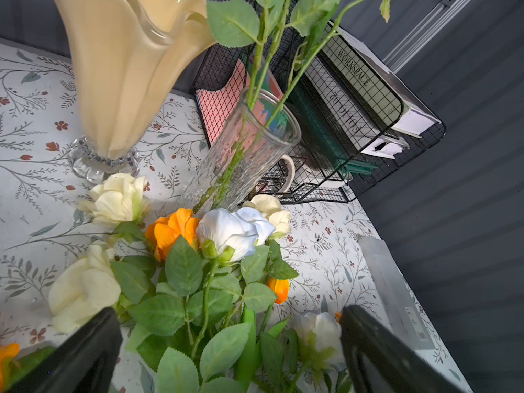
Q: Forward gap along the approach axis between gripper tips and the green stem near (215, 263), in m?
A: 0.138 meters
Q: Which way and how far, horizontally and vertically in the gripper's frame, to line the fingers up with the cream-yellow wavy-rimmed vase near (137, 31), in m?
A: left: 0.062 meters / up: 0.106 meters
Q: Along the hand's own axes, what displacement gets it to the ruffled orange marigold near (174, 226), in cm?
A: left: 6.3 centimeters / down: 7.3 centimeters / forward: 16.0 centimeters
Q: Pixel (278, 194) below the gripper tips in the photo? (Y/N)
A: N
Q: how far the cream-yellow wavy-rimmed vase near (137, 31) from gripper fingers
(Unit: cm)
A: 17.6 centimeters
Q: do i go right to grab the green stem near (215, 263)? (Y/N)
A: N
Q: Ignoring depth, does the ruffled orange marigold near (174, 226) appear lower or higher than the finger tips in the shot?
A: higher
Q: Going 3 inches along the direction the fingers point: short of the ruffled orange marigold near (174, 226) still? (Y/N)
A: Y
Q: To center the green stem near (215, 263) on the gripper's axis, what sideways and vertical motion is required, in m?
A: left: 0.014 meters / down: 0.105 meters
